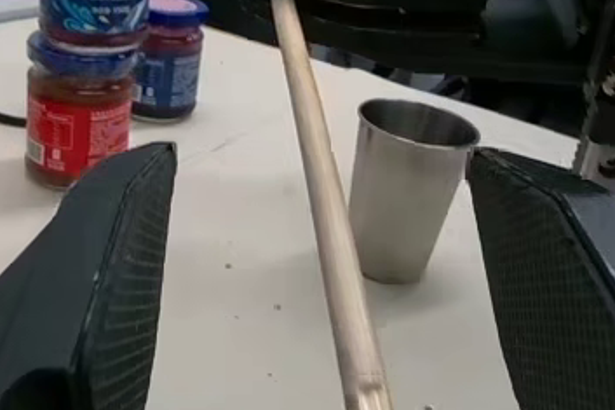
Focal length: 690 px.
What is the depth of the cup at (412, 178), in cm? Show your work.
True size ≈ 9.7 cm
Opposite edges: (402, 283), (420, 103)
Size in pixels = √((420 - 402)² + (283 - 103)²) = 181 px
Depth = focal length × true size / size in pixels = 690 × 9.7 / 181 = 37.0 cm
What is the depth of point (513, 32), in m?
0.141
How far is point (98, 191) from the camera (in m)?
0.081
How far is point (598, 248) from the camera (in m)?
0.069
